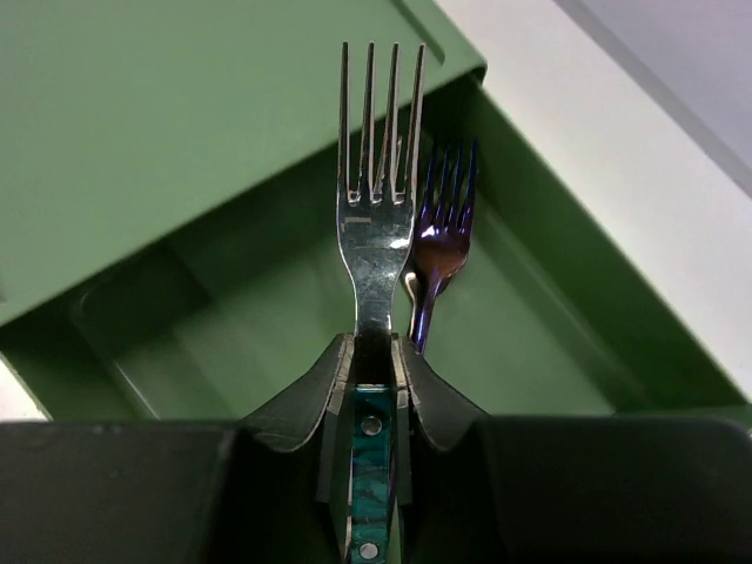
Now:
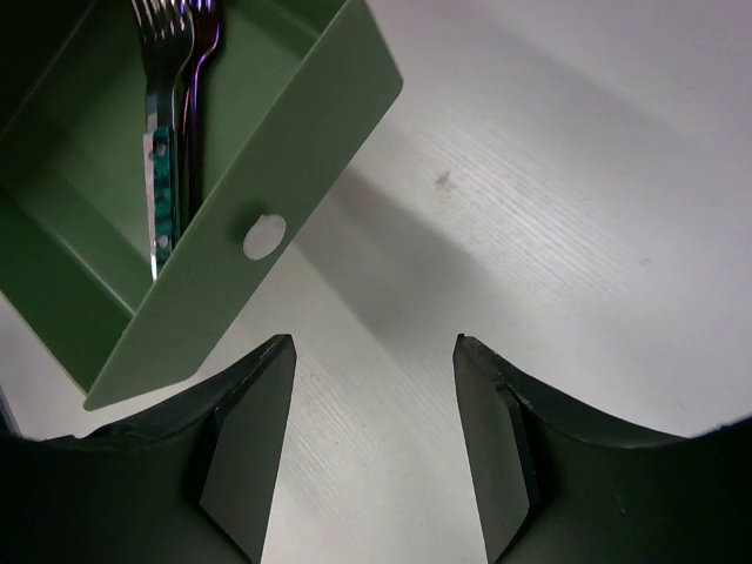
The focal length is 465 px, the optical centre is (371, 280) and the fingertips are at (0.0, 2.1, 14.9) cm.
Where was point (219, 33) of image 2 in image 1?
[465, 260]
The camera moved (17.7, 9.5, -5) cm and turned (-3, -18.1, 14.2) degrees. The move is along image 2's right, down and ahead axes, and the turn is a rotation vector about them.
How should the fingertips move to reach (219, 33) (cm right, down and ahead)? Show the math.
Match in image 1: (465, 260)
Lens distortion: small
Without the rotation = (465, 260) rotated by (3, 18.1, -14.2) degrees = (621, 186)
Shift in x = 621 - 219 = 402 px
Pixels from centre = 621 - 371 = 250 px
Depth = (focal length * move right - pixels from centre * move ahead) / shift = (465 * 17.7 - 250 * (-5)) / 402 = (8230.5 - (-1250)) / 402 = 9480.5 / 402 = 23.6 cm
Right of the camera ~ -7.9 cm
Down from the camera ~ -12.7 cm
Offset = (right, down, depth) - fingertips = (-7.9, -12.7, 23.6) - (0.0, 2.1, 14.9) = (-7.9, -14.8, 8.7) cm
Between the fingers? no
